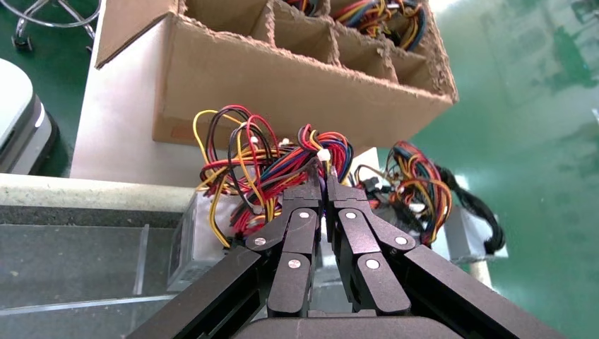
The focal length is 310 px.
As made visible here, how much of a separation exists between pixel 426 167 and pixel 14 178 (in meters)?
0.40

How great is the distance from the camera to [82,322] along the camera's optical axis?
314 millimetres

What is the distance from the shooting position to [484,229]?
0.43 metres

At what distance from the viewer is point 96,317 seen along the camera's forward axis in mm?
320

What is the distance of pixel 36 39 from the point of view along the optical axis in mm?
1087

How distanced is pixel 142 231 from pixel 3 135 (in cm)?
68.4

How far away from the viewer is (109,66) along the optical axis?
19.88 inches

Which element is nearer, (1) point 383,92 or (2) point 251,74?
(2) point 251,74

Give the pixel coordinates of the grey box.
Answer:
(189, 237)

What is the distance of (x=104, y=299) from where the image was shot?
329 millimetres

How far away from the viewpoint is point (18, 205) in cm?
27.1

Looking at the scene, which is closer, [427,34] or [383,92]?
[383,92]

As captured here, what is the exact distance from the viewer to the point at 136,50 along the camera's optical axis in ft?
1.75

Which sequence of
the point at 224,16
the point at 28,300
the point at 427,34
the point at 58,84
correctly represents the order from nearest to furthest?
the point at 28,300
the point at 224,16
the point at 427,34
the point at 58,84

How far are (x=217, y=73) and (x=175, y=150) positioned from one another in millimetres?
232

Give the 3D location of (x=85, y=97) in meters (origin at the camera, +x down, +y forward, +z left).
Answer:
(-0.117, 0.472, 0.334)

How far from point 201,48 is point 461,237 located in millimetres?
394

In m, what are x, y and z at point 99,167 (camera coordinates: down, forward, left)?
(-0.008, 0.450, 0.297)
